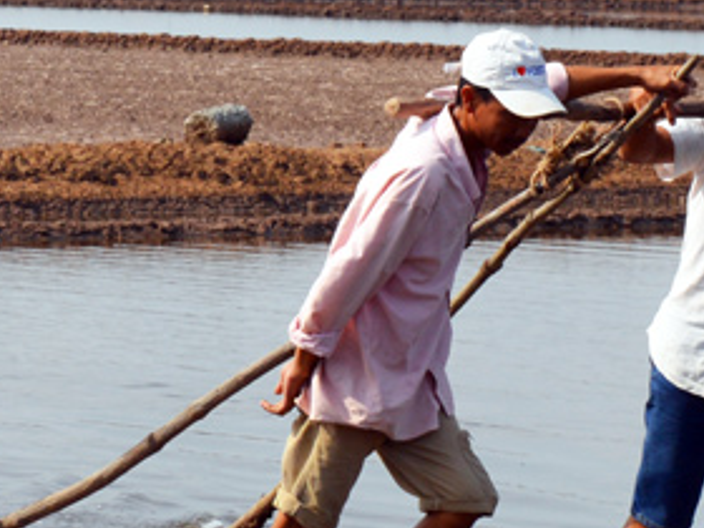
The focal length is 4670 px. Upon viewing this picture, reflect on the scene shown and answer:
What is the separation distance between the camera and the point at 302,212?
96.6ft

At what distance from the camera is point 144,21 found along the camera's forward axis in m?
75.6

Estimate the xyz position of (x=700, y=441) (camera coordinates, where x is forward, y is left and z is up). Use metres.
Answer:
(10.68, -0.80, -0.41)

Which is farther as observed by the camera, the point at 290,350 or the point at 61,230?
the point at 61,230

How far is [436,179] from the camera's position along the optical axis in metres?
9.30

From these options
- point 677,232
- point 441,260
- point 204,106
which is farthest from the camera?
point 204,106

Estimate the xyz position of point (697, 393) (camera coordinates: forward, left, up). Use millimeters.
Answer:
(10474, -777, -291)

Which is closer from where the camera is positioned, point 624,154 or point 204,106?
point 624,154

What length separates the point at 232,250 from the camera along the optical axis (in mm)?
26376

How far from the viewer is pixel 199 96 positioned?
148ft

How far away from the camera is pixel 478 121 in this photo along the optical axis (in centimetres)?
941

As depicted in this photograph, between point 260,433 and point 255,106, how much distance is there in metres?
27.4

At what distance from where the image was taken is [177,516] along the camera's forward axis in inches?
567

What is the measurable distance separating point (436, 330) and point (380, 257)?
1.71 ft

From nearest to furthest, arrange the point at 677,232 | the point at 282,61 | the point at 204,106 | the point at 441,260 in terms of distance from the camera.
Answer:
the point at 441,260 < the point at 677,232 < the point at 204,106 < the point at 282,61

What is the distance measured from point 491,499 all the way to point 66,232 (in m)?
16.8

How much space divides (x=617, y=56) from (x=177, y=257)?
36382mm

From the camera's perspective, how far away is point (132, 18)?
7686cm

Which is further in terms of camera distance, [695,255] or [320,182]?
[320,182]

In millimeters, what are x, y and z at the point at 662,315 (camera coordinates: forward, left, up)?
(10683, -711, -118)

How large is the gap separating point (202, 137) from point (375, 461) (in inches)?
741

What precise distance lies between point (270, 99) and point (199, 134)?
11197 mm

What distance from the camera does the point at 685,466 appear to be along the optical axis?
10.7 metres
